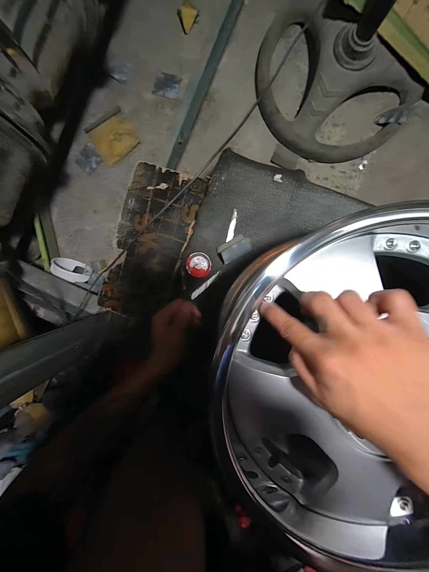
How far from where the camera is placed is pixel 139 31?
0.567 m

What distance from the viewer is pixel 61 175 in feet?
1.898

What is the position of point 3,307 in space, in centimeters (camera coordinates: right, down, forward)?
(-36.9, 3.7, 36.4)

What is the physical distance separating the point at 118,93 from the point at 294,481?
2.991ft

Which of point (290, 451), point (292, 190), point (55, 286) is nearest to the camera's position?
point (290, 451)

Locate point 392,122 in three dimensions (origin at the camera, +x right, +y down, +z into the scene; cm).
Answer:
(44.6, -40.9, 52.3)

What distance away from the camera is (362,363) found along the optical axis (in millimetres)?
156

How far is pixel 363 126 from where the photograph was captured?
21.90 inches

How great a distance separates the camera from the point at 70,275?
52.3 centimetres

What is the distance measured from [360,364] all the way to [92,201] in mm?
693

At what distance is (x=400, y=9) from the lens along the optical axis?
1.380 feet

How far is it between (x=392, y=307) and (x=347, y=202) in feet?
0.995

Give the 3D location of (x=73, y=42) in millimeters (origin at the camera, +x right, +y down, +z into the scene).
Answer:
(-237, -409, 351)

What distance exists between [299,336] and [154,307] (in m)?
0.297

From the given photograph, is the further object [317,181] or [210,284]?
[317,181]

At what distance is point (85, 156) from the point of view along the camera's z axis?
1.888 feet

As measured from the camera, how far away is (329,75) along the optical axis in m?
0.480

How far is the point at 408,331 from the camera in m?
0.159

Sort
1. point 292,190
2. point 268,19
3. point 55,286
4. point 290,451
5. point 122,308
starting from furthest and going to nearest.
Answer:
point 268,19, point 55,286, point 122,308, point 292,190, point 290,451

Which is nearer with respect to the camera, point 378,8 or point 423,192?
point 378,8

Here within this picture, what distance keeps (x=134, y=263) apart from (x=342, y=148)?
58.9 centimetres

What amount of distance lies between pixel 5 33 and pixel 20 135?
0.105 metres

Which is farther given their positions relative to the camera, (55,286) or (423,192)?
(423,192)
